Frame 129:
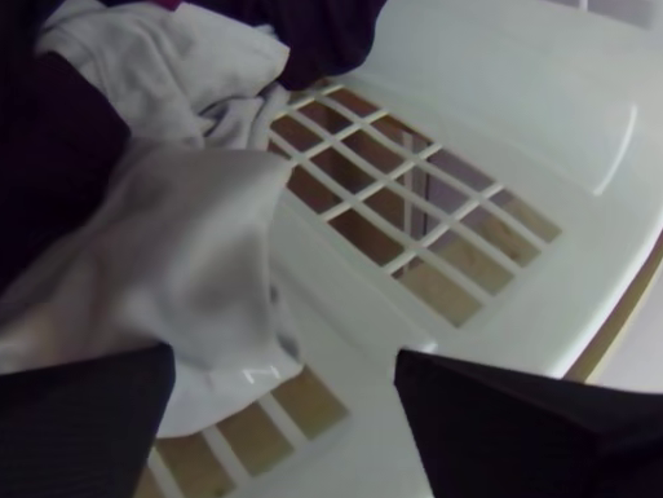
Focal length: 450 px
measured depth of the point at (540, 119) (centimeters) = 22.5
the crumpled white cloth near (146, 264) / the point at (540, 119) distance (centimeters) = 21.8
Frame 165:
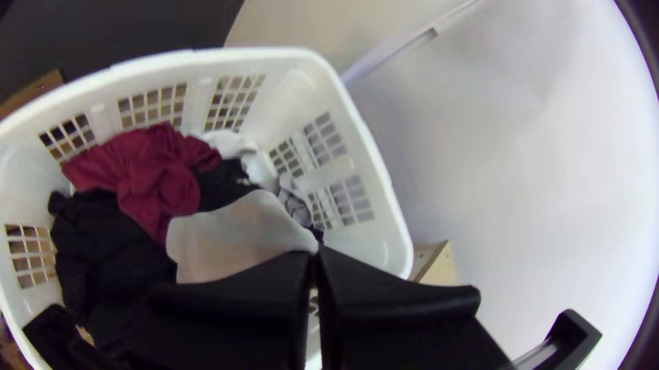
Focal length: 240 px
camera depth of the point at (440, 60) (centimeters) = 36.5
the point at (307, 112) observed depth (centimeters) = 40.8
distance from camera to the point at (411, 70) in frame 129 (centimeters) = 26.3
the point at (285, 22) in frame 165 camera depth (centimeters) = 57.7
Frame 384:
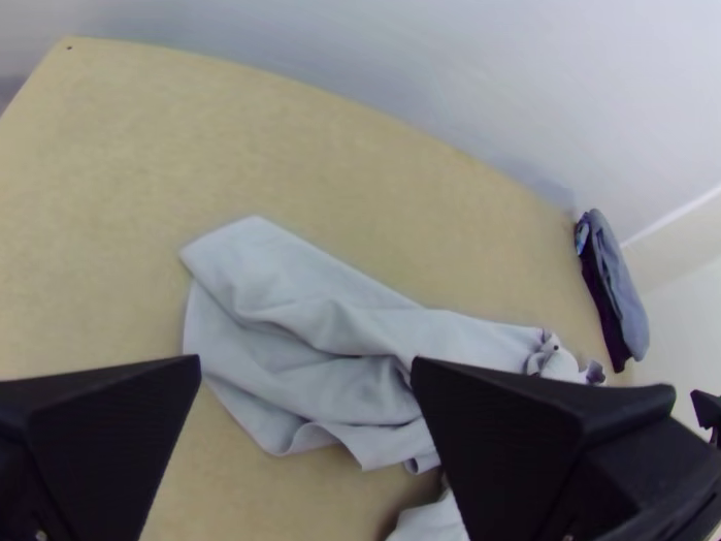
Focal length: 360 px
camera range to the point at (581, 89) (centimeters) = 48.4
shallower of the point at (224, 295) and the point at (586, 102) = point at (224, 295)
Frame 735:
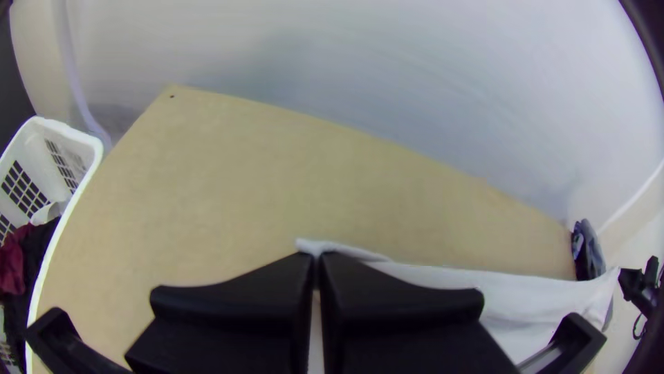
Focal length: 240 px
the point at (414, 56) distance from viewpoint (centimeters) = 28.1
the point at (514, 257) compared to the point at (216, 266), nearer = point at (216, 266)
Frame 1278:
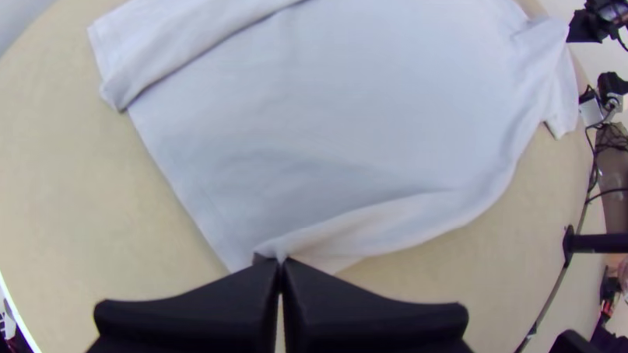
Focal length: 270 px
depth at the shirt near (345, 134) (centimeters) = 21.1
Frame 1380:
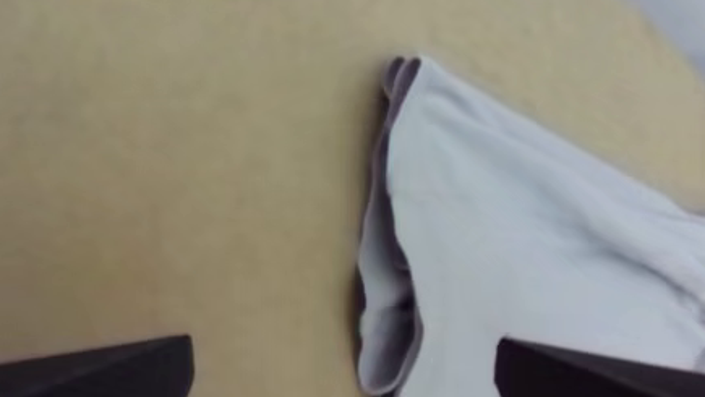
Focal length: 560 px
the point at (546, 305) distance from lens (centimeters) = 26.7
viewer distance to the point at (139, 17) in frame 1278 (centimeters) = 19.8
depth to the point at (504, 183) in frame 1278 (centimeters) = 24.0
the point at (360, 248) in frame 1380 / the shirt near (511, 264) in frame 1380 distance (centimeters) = 8.8
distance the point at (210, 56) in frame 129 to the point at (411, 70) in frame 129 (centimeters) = 13.9
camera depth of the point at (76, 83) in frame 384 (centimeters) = 24.6
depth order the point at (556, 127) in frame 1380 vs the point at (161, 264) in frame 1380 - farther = point at (556, 127) in frame 1380
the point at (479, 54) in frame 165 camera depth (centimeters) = 30.1
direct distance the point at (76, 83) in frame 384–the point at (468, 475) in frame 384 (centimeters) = 43.9
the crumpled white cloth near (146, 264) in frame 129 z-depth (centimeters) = 10.7
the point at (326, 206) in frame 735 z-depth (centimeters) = 24.0
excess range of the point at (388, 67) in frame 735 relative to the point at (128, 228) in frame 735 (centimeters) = 12.6
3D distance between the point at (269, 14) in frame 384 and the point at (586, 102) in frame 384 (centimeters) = 55.8
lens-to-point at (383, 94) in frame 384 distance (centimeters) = 51.4
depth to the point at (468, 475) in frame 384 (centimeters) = 7.5
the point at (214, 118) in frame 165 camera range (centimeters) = 37.6
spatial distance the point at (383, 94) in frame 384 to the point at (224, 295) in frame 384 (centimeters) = 41.8
